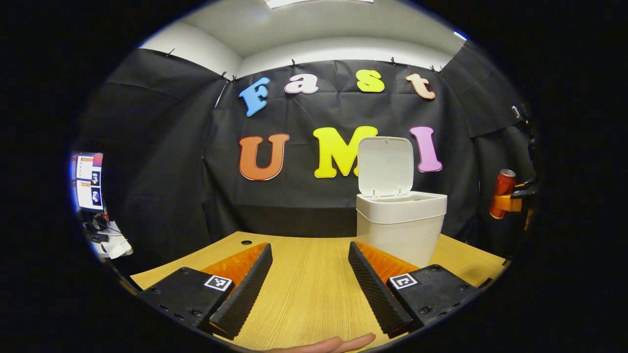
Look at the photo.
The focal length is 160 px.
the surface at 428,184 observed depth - 659 millimeters
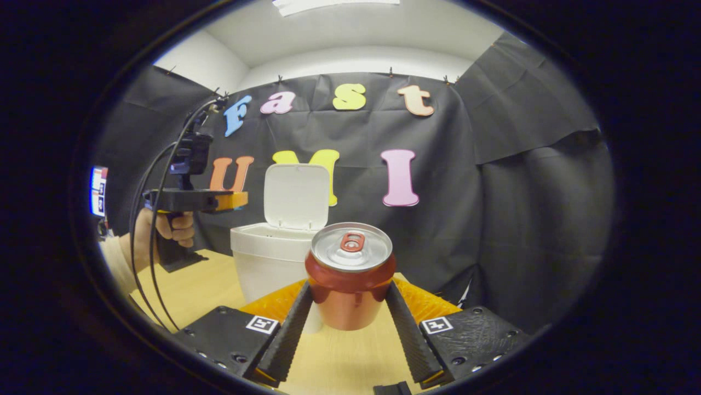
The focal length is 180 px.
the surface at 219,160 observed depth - 845 millimeters
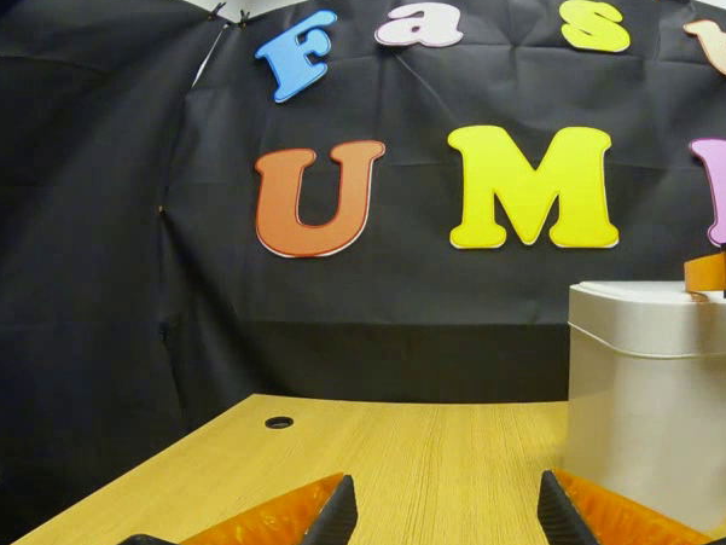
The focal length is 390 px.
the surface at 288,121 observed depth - 829 millimeters
